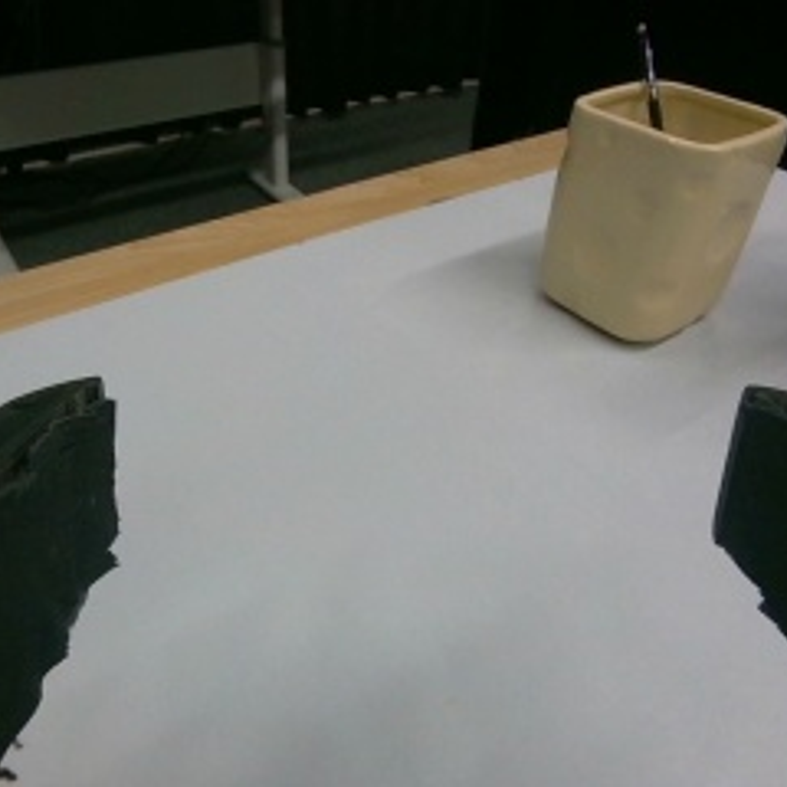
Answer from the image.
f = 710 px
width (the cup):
10.1 cm
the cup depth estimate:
33.0 cm
